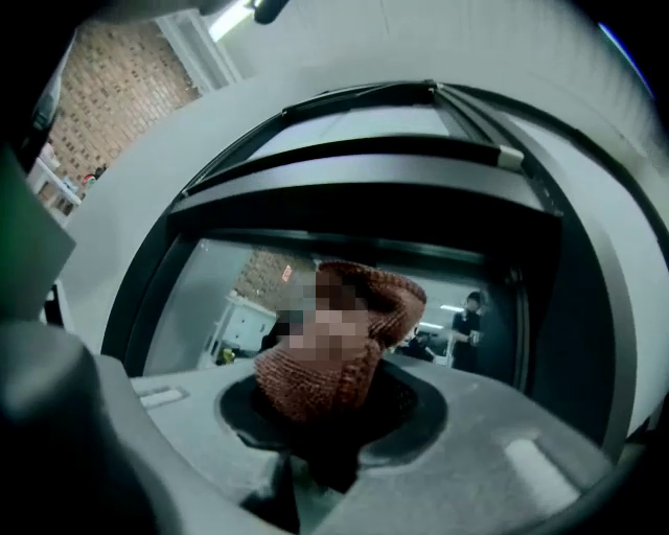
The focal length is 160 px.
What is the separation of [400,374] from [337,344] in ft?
0.12

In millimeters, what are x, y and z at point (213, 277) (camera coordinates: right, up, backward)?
(-567, -45, -629)

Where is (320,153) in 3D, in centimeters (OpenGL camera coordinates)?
(-2.3, 17.0, -20.3)

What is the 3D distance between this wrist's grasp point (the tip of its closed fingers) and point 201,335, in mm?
842

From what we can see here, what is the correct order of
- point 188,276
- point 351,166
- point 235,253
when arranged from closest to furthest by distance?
point 351,166
point 188,276
point 235,253

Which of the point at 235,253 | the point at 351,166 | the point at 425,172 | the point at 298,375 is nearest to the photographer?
the point at 298,375

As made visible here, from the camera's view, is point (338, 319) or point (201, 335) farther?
point (201, 335)

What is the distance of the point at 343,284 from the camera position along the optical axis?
0.08 m

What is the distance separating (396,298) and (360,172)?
134 millimetres

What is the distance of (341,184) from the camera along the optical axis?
0.486 ft

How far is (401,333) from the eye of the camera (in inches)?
2.80

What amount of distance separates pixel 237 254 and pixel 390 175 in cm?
80.5

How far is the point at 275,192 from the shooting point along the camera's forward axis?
18.5cm

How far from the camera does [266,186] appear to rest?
0.19 metres

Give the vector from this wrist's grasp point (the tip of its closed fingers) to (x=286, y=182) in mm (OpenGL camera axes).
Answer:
(-53, 159, -70)

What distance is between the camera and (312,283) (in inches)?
3.40

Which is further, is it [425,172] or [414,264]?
[414,264]

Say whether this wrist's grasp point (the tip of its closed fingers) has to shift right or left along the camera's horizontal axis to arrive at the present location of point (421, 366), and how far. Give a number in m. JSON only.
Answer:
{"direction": "right", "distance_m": 0.053}

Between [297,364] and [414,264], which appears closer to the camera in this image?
[297,364]

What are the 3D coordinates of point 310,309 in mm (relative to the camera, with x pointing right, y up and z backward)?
(-12, -21, -77)

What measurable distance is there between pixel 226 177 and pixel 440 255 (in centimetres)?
45.0

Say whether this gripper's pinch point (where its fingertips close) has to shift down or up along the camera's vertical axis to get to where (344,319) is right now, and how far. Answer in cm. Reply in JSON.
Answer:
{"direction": "up", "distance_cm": 2.9}

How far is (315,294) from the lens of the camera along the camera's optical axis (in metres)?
0.08

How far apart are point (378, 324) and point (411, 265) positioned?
18.9 centimetres

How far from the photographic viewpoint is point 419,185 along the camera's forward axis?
121 millimetres

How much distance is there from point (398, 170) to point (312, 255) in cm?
22.0

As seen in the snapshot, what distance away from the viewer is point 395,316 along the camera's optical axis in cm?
7.2
